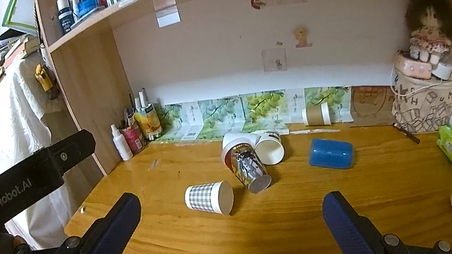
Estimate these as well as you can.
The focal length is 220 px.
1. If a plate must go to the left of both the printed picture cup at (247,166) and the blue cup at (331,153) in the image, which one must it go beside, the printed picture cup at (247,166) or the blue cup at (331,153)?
the printed picture cup
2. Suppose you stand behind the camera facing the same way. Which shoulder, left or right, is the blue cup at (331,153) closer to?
right
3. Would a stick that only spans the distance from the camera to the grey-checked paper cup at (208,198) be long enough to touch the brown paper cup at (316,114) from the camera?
no
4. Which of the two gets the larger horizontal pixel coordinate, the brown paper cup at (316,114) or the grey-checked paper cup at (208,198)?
the brown paper cup
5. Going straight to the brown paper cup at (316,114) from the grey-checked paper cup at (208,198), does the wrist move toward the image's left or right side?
right
